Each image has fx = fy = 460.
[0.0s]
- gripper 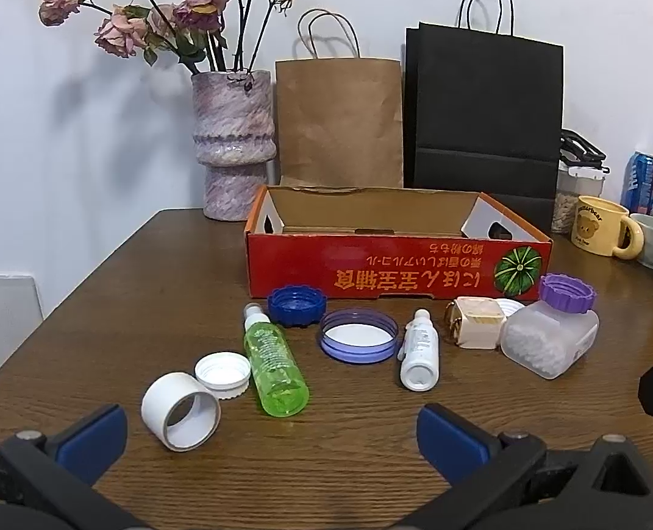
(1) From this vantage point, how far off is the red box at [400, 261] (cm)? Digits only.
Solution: 45.3
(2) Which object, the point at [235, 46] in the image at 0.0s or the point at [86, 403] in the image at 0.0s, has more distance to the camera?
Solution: point at [235, 46] in the image at 0.0s
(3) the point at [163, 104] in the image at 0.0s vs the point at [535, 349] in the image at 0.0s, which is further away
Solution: point at [163, 104] in the image at 0.0s
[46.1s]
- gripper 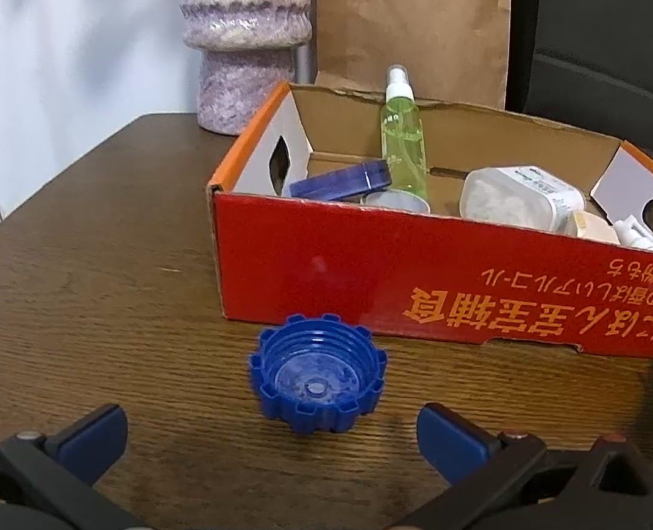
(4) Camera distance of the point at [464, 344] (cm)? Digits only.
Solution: 22.1
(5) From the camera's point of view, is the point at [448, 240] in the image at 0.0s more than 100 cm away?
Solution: no
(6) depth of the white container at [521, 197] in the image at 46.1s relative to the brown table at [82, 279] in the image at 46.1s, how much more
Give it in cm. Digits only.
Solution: 4.4
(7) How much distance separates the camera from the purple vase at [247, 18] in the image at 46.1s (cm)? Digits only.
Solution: 37.4
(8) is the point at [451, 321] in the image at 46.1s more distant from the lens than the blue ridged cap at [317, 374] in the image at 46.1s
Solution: yes
